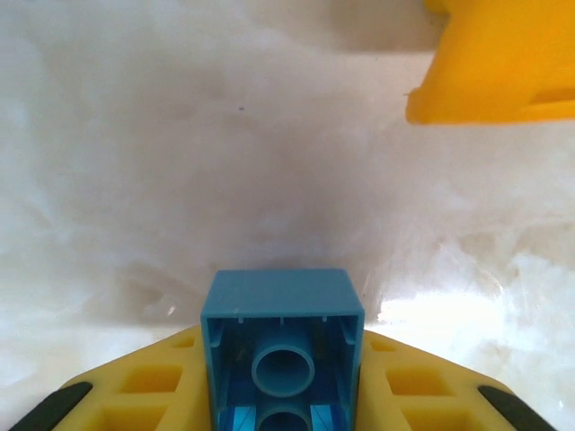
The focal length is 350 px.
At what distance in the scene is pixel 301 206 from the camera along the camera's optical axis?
0.095m

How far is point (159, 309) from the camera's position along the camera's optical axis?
103 millimetres

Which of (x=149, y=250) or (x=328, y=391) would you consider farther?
(x=149, y=250)

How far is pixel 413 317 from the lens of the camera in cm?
10.4

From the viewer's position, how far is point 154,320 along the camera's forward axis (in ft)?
0.342

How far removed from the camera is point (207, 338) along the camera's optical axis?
0.069 meters

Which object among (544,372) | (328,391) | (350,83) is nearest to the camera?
(328,391)

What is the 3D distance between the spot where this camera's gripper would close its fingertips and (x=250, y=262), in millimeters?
25

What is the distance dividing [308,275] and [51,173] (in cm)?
7.2

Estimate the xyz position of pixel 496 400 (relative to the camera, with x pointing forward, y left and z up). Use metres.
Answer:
(0.058, -0.036, -0.030)

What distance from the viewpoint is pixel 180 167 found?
92 millimetres

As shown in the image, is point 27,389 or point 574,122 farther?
point 27,389

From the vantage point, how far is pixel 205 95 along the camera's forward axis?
3.42 inches

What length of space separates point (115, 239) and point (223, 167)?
3.7cm

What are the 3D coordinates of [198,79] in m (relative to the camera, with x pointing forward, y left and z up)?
(0.086, 0.020, 0.034)

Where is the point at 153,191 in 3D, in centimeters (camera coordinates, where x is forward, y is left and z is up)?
(9.3, 3.4, 0.7)

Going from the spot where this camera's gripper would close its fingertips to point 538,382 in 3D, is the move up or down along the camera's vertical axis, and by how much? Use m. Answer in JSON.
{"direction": "down", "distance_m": 0.018}

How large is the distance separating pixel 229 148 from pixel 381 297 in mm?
60

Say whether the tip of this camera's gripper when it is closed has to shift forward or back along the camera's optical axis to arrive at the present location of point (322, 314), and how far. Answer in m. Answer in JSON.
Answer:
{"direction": "back", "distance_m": 0.026}

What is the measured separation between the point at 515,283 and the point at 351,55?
79 millimetres

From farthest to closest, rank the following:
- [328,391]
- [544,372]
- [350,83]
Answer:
[544,372] > [350,83] > [328,391]

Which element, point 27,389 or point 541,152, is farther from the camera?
point 27,389

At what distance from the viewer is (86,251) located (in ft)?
0.322

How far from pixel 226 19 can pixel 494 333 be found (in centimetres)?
11.5

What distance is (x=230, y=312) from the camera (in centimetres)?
6.7

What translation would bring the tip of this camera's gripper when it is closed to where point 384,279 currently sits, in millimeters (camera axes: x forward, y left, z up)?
(7, -28, 17)

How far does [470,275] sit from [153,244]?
0.295 feet
